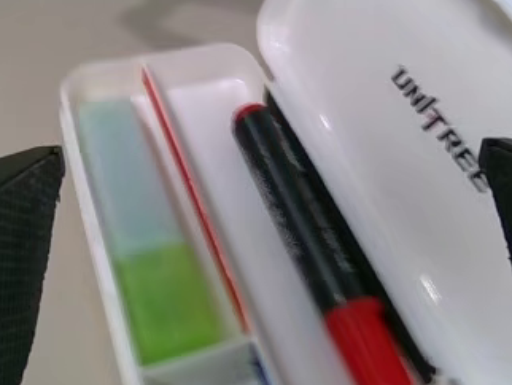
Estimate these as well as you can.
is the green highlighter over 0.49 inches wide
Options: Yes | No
Yes
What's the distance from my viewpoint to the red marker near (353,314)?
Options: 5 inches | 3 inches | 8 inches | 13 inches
8 inches
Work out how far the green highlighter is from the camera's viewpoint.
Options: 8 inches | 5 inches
8 inches
